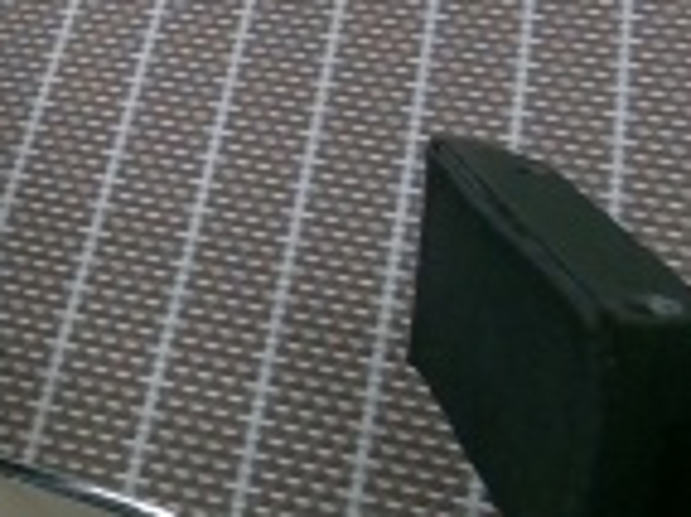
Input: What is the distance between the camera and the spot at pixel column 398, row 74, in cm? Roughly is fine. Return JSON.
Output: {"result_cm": 15}
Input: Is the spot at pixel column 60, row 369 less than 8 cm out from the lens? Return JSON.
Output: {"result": false}
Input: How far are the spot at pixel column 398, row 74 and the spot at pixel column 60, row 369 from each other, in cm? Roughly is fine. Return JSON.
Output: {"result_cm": 6}
